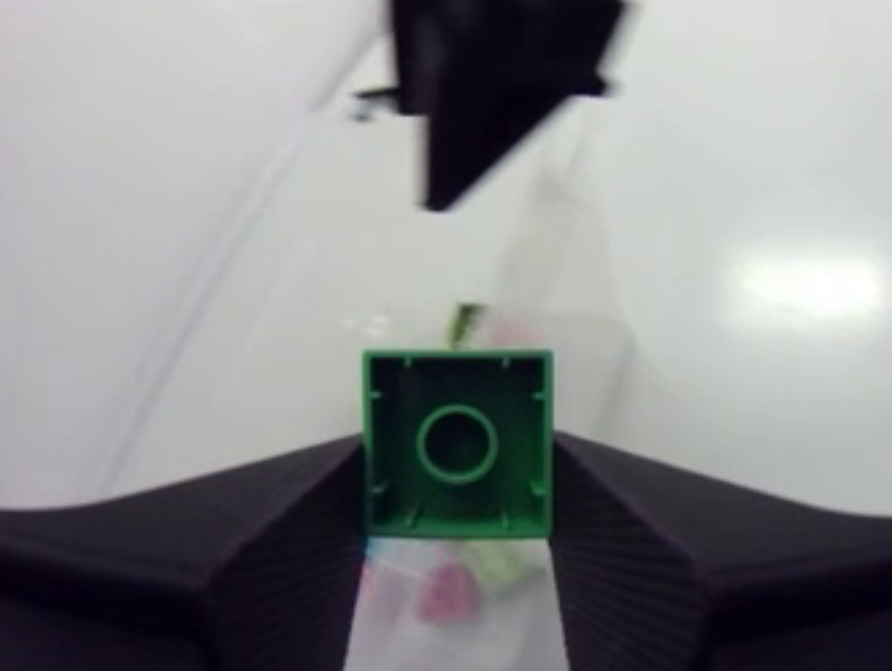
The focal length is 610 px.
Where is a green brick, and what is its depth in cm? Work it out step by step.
Location: (460, 401)
Edge pixels: (458, 353), (458, 537)
Span in pixels = 537 − 353 = 184 px
Physical span ≈ 3.4 cm
Depth = focal length × physical span ÷ span in pixels = 610 × 3.4 ÷ 184 = 11.3 cm
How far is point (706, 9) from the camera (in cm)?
52.2
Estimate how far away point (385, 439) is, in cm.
10.9
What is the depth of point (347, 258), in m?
0.555
